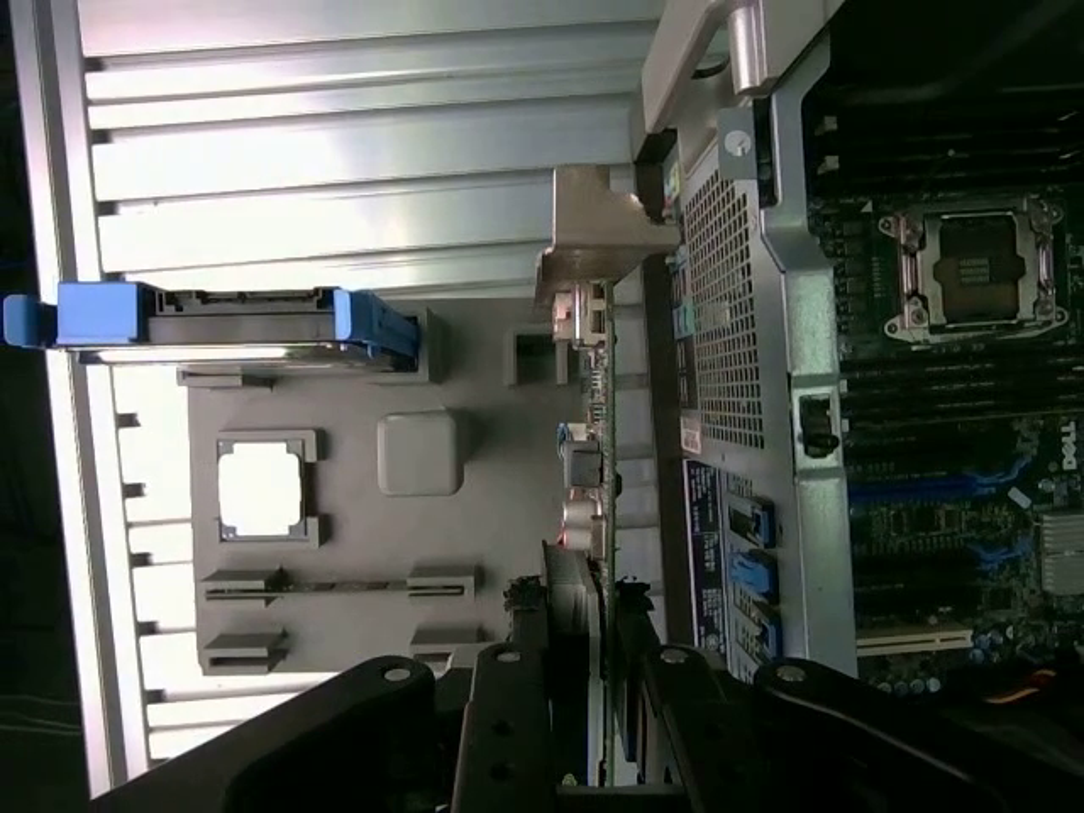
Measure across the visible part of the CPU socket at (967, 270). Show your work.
Physical span: about 8.4 cm
Opposite edges: (900, 274), (1053, 266)
Span in pixels = sqrt((1053 - 900)^2 + (274 - 266)^2) = 153 px
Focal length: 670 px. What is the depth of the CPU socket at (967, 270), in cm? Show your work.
Distance from the camera = focal length * physical span / span in pixels = 670 * 8.4 / 153 = 36.8 cm
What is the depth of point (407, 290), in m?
0.376
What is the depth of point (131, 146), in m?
0.373
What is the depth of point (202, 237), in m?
0.375
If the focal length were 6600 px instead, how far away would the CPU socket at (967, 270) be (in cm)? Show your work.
Distance from the camera = focal length * physical span / span in pixels = 6600 * 8.4 / 153 = 362.4 cm
